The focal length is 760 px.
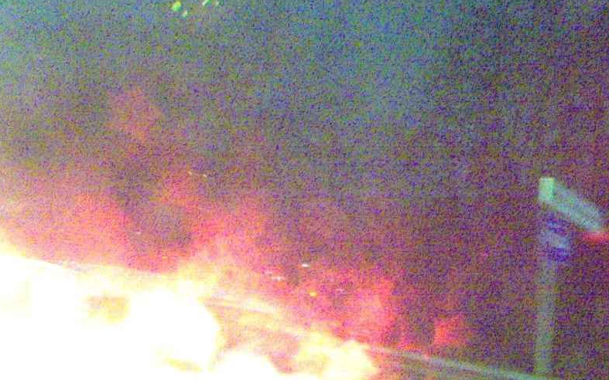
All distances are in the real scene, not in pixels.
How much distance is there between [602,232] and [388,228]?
49.9ft

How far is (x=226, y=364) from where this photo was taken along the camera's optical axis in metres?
3.86

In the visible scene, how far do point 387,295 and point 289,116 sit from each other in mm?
22733

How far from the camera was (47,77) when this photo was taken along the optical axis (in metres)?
40.2

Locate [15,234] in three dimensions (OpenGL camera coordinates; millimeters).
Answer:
(-13714, -2253, -40009)

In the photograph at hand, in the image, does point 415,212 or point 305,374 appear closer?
point 305,374

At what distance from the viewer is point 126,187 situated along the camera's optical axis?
31815 mm

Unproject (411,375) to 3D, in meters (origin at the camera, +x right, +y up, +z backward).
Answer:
(1.51, -2.54, -10.65)

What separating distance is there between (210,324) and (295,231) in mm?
19713

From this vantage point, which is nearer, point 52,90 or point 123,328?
point 123,328

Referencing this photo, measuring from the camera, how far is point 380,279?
44504 mm

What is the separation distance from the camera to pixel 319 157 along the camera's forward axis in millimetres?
23035

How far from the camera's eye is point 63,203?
46869 mm

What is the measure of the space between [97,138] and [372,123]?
12445 mm

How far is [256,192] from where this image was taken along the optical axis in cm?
2310

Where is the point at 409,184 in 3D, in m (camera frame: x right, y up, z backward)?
(3.70, 0.18, -26.92)

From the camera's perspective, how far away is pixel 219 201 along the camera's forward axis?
22.7 m

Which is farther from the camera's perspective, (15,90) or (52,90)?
(15,90)

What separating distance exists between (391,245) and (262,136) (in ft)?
23.9

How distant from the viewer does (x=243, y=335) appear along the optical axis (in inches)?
198

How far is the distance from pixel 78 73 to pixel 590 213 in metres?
35.2

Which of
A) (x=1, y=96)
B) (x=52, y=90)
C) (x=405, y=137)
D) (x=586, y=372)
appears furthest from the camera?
(x=1, y=96)

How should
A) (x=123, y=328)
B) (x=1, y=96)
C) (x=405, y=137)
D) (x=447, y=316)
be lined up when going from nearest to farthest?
(x=123, y=328)
(x=405, y=137)
(x=1, y=96)
(x=447, y=316)
